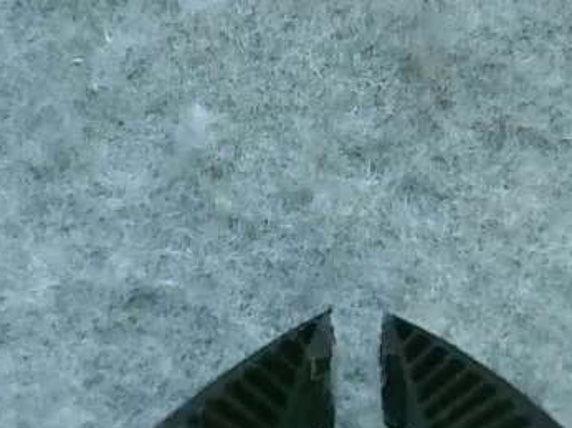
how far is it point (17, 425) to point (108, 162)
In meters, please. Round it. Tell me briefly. Straight line: 0.05m.
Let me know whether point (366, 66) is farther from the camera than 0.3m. nope
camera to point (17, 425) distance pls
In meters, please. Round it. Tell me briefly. 0.14m.
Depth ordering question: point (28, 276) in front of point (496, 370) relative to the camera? nope
